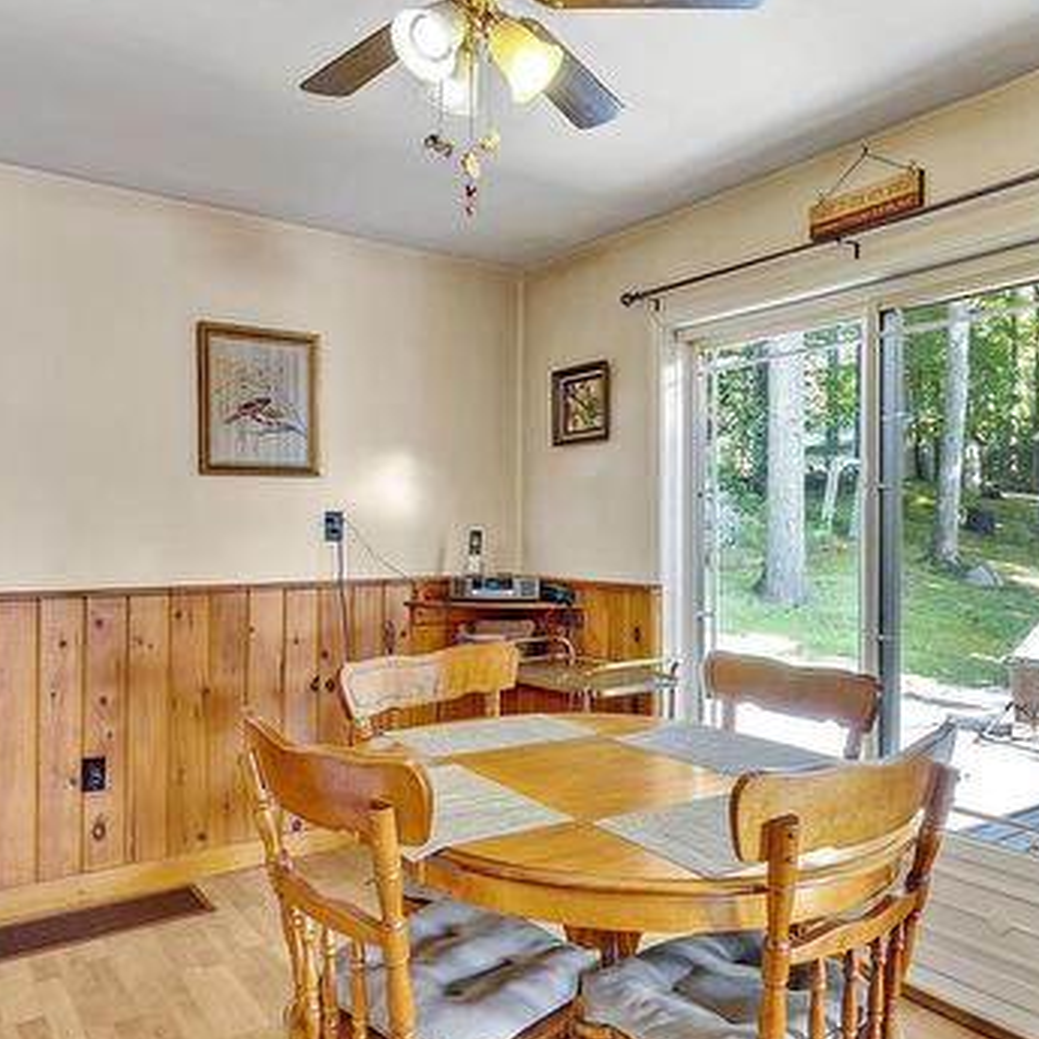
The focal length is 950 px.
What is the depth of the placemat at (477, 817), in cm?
154.3
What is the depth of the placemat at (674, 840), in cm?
145.0
